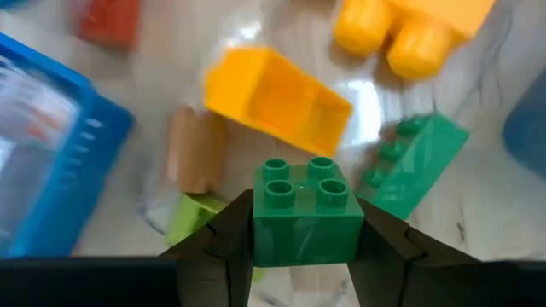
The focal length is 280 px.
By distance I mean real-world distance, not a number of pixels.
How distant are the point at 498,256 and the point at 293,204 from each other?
15.2 cm

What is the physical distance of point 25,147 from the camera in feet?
0.439

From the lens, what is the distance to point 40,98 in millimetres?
164

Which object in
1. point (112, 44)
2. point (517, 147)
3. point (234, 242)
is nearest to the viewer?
point (234, 242)

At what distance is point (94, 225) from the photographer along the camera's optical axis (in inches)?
7.21

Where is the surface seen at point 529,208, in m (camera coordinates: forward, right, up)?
(0.156, 0.146, -0.030)

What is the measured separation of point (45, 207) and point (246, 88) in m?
0.108

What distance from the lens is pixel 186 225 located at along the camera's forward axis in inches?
5.84

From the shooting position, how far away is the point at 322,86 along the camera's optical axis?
12.9 centimetres

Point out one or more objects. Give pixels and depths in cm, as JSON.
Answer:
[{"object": "tan cylinder", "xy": [192, 149], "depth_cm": 14.5}, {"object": "small green four-stud brick", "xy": [300, 212], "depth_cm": 7.9}]

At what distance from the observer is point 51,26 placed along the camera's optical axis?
185mm

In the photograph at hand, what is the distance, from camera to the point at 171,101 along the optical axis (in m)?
0.178

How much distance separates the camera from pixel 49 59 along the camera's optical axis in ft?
0.411

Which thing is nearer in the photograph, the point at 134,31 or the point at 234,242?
the point at 234,242

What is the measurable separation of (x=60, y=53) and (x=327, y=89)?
0.181 m

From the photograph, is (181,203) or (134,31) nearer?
(181,203)

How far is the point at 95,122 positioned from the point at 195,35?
8.2 cm

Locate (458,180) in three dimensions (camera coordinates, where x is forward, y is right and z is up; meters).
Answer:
(0.160, 0.108, -0.014)
